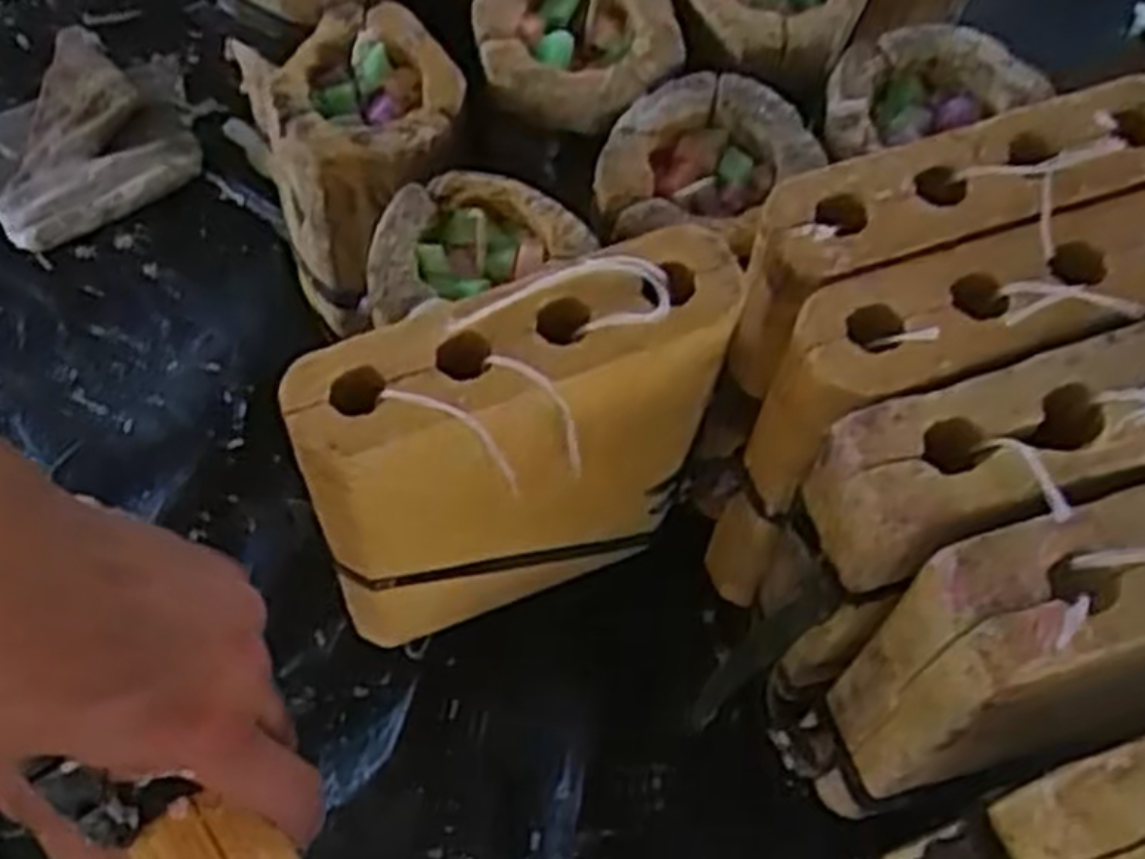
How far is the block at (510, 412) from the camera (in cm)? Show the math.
Edge pixels: (294, 462), (742, 306)
Actual size: about 19.6 cm
Size in pixels = sqrt((742 - 294)^2 + (462 - 306)^2) = 474 px
Focal length: about 1170 px
Depth = focal length * actual size / size in pixels = 1170 * 19.6 / 474 = 48.4 cm
